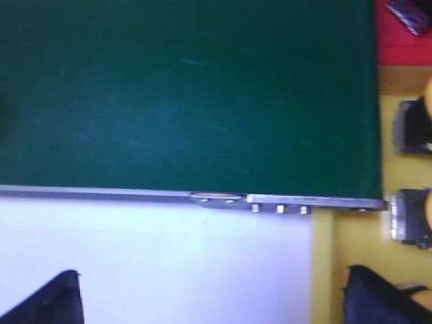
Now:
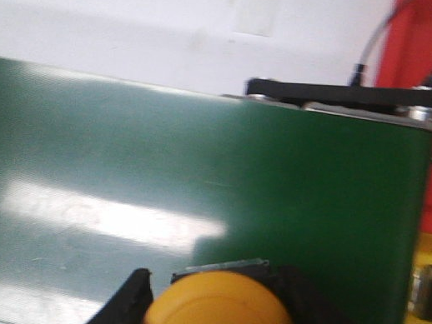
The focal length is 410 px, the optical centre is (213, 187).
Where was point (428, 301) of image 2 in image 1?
[402, 130]
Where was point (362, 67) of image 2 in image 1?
out of view
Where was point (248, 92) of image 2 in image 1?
out of view
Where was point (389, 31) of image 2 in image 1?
out of view
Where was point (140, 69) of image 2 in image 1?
out of view
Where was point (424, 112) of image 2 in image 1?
out of view
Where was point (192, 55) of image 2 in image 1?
out of view
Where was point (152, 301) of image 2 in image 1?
on the gripper
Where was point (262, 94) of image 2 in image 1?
out of view
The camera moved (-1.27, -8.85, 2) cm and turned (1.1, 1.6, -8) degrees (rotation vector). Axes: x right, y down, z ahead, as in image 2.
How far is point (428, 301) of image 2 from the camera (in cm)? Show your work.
Same point in image 1: (402, 130)
Lens distortion: small
Corrected for the turn = (402, 130) rotated by (-1.1, -1.6, 8) degrees = (393, 164)
Parallax in y = 164 - 301 = -137 px
Pixels from centre = 164 - 187 = -23 px
Depth = (focal length * move down - pixels from centre * move ahead) / parallax = (410 * (-8.85) - (-23) * 2) / (-137) = (-3628.5 - (-46)) / (-137) = -3582.5 / (-137) = 26.1 cm
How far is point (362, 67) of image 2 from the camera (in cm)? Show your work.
Same point in image 1: out of view, so can't triangulate
Depth ~ 29.6 cm
